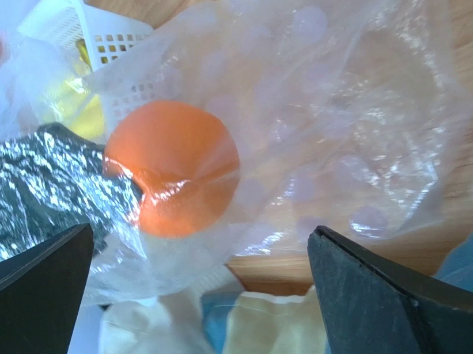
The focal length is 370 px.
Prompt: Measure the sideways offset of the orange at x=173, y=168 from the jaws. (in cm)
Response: left by 1.2 centimetres

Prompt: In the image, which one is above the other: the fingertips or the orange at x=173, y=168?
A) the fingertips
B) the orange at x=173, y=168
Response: B) the orange at x=173, y=168

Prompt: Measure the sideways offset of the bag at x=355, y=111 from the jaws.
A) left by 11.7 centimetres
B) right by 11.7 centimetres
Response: B) right by 11.7 centimetres

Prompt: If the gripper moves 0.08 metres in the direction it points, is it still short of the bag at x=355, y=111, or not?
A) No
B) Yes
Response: B) Yes

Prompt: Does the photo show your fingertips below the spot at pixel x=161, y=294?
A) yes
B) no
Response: B) no

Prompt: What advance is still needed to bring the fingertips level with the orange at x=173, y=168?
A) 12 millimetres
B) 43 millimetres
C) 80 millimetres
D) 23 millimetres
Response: B) 43 millimetres

